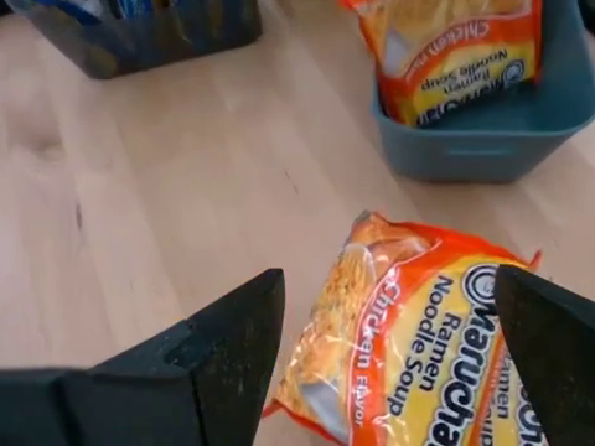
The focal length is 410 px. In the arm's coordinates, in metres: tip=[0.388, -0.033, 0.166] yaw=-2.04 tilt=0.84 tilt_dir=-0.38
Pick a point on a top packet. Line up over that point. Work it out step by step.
Top packet: at (436, 328)
Spot straight below the gripper: (391, 354)
Offset right in the image ~ 0.021 m
Offset up in the image ~ 0.011 m
Image right, in the arm's axes = (cos(yaw), sin(yaw)) = (cos(-2.04), sin(-2.04)) = (-0.452, -0.892)
Image up, in the arm's axes = (-sin(yaw), cos(yaw)) = (0.892, -0.452)
Move = offset right * image right + offset up * image up = 0.021 * (-0.452, -0.892) + 0.011 * (0.892, -0.452) = (0.000, -0.024) m
Goal = tip + move = (0.388, -0.033) + (0.000, -0.024) = (0.388, -0.057) m
Length of the move = sqrt(0.000**2 + (-0.024)**2) = 0.024 m
Lined up already (within 0.02 m)? 0.024 >= 0.02, so no
